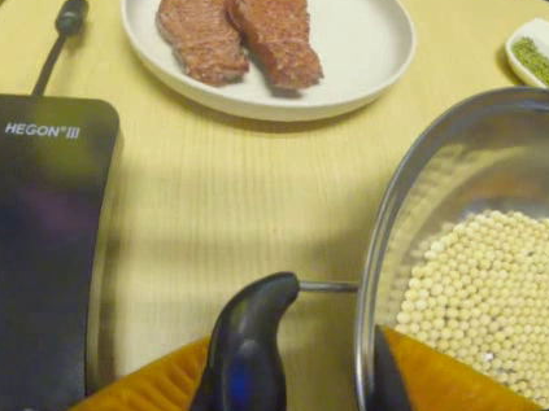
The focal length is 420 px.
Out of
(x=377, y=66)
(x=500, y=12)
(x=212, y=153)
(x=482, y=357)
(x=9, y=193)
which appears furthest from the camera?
(x=500, y=12)

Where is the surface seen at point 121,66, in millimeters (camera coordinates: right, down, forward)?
(-105, -101, 250)

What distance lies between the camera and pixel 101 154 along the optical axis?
16.2 centimetres

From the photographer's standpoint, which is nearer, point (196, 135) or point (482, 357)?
point (482, 357)

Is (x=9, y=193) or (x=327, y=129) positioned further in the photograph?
(x=327, y=129)

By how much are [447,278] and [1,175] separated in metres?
0.217

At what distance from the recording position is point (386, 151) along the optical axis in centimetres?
25.7

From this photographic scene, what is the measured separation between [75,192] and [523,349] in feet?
0.768

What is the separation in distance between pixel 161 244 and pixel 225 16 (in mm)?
185

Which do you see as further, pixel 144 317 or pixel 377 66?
pixel 377 66

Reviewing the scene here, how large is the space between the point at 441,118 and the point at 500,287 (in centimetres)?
11.8

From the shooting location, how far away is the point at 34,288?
0.427 feet

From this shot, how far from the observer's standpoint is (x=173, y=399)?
0.103 m

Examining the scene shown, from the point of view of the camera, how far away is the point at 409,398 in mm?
99

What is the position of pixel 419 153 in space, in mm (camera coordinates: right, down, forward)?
(57, -22, 155)

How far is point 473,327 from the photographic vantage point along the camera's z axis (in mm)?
189

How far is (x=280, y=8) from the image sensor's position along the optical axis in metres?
0.267

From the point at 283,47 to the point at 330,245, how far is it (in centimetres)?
14.4

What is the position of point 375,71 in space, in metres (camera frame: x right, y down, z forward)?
(0.072, -0.107, 0.273)

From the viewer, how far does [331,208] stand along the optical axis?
0.757ft

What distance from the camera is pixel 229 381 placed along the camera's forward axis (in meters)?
0.111

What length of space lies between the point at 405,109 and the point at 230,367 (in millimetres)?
236

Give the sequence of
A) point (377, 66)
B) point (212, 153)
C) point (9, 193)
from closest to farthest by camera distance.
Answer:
point (9, 193) → point (212, 153) → point (377, 66)
